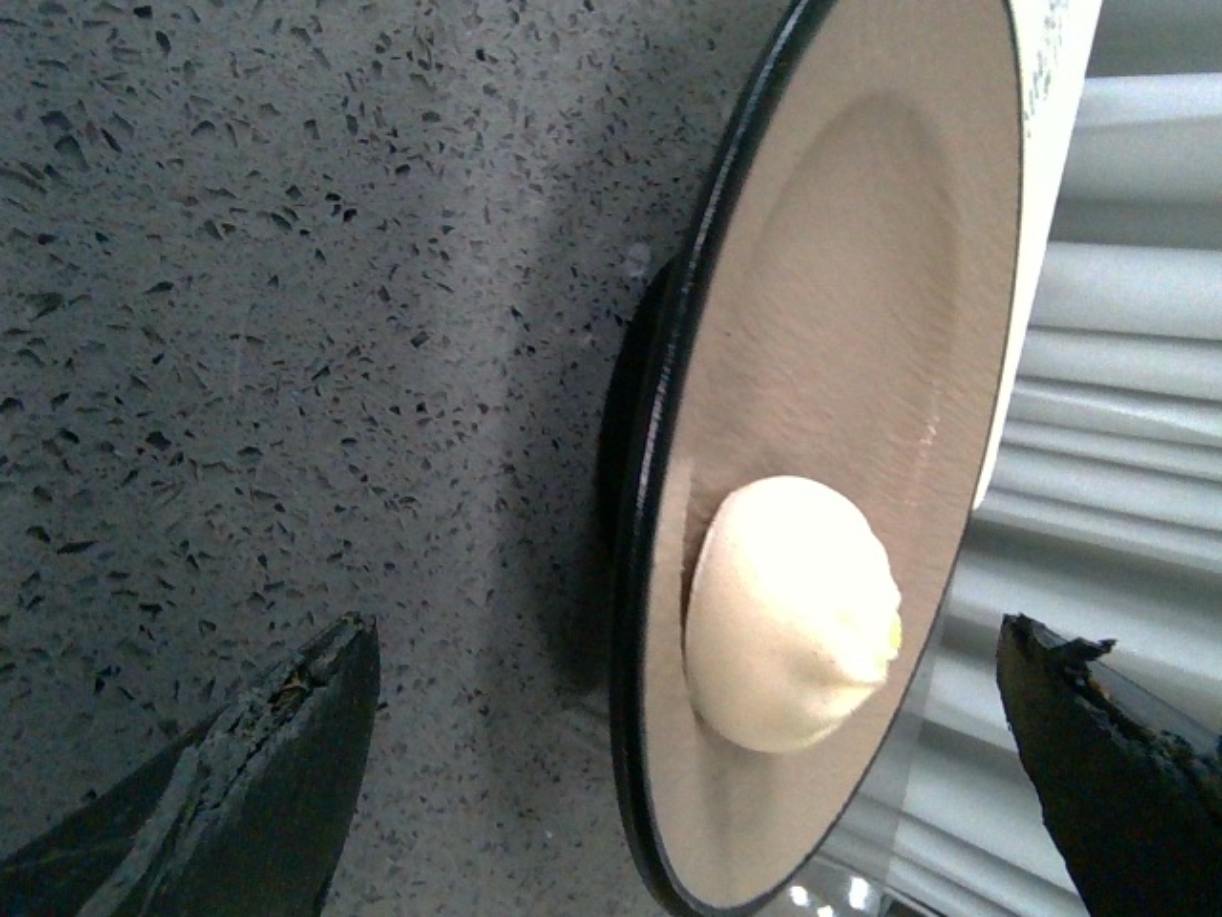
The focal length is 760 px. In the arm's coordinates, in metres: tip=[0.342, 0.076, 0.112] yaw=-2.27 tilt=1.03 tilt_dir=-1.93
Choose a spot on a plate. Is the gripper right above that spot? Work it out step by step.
Plate: at (841, 289)
Going straight down, the gripper lands at: (643, 630)
Gap right in the image ~ 0.129 m
Gap up in the image ~ 0.044 m
Image right, in the arm's axes = (cos(yaw), sin(yaw)) = (cos(-2.27), sin(-2.27)) = (-0.644, -0.765)
Image up, in the arm's axes = (-sin(yaw), cos(yaw)) = (0.765, -0.644)
Move = gap right * image right + gap up * image up = 0.129 * (-0.644, -0.765) + 0.044 * (0.765, -0.644) = (-0.049, -0.127) m
Target = tip + move = (0.342, 0.076) + (-0.049, -0.127) = (0.293, -0.051) m
Distance to move = sqrt((-0.049)**2 + (-0.127)**2) = 0.136 m
Lined up (within 0.02 m)? 0.136 >= 0.02, so no
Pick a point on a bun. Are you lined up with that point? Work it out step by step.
Bun: at (795, 612)
Going straight down, the gripper lands at: (643, 630)
Gap right in the image ~ 0.046 m
Gap up in the image ~ -0.013 m, after correcting for the viewing angle (in raw pixels, the point is above the landing spot)
Image right, in the arm's axes = (cos(yaw), sin(yaw)) = (cos(-2.27), sin(-2.27)) = (-0.644, -0.765)
Image up, in the arm's axes = (-sin(yaw), cos(yaw)) = (0.765, -0.644)
Move = gap right * image right + gap up * image up = 0.046 * (-0.644, -0.765) + (-0.013) * (0.765, -0.644) = (-0.040, -0.027) m
Target = tip + move = (0.342, 0.076) + (-0.040, -0.027) = (0.302, 0.049) m
Distance to move = sqrt((-0.040)**2 + (-0.027)**2) = 0.048 m
Lined up (within 0.02 m)? 0.048 >= 0.02, so no
